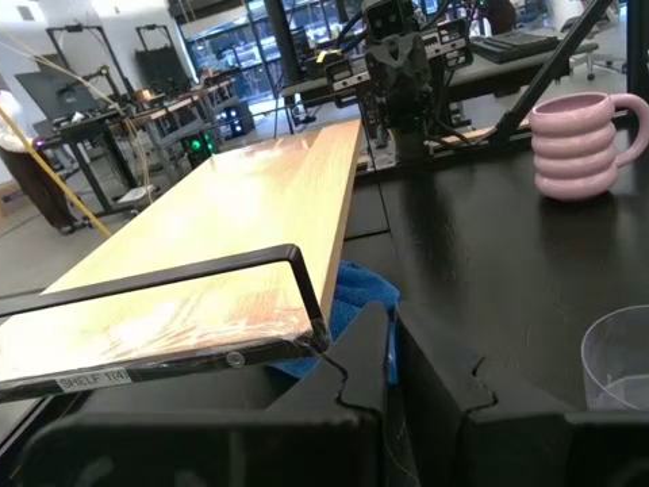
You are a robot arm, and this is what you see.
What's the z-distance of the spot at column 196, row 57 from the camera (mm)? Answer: Maybe 4707 millimetres.
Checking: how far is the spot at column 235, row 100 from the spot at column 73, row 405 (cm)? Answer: Around 463.9 centimetres, point to point.
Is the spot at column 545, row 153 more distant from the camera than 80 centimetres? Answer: No.
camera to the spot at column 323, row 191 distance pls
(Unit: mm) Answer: Looks like 309 millimetres.
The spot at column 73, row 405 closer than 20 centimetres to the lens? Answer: No.
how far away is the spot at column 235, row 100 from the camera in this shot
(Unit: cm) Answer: About 471.1 centimetres.
